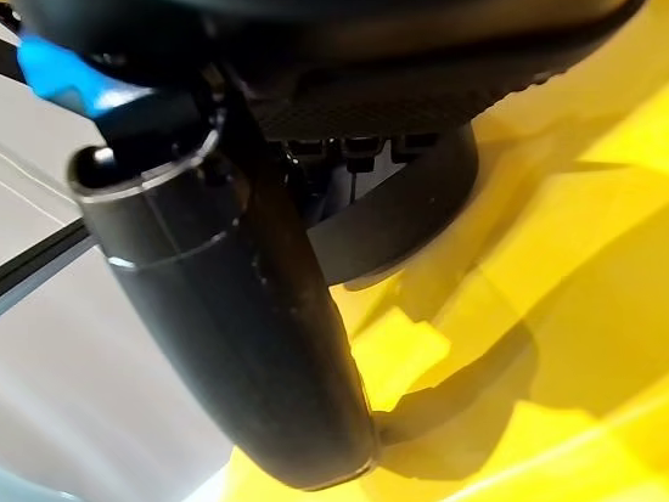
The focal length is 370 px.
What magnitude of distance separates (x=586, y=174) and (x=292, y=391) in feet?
0.394

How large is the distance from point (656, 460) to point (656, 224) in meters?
0.058

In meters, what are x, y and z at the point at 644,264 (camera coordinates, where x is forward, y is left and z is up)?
(0.092, -0.076, -0.003)

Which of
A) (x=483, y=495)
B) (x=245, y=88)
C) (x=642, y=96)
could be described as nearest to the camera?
(x=245, y=88)

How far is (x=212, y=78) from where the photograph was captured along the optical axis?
0.052 meters

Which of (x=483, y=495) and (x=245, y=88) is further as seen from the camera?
(x=483, y=495)

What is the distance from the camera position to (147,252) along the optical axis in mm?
52

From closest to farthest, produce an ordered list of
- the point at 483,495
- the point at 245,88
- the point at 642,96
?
the point at 245,88
the point at 483,495
the point at 642,96

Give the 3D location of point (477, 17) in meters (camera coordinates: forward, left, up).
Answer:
(0.050, -0.019, 0.031)

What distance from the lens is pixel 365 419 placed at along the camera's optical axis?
0.081m

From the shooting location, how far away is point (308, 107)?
66mm

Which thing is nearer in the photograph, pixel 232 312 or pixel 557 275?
pixel 232 312

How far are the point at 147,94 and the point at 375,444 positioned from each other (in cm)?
8.6

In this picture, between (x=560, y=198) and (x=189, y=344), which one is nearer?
(x=189, y=344)

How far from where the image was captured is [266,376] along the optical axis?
0.062m

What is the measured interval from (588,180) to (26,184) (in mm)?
1148

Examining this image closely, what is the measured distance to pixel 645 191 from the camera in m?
0.104

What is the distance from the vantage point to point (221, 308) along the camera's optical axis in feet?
0.184

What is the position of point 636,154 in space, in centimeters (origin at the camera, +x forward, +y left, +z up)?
(11.4, -9.1, 2.9)

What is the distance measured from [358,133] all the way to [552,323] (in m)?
0.073

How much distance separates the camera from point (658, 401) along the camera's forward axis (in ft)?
0.237

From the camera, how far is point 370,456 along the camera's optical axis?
86 millimetres

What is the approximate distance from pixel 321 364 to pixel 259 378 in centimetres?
1.1
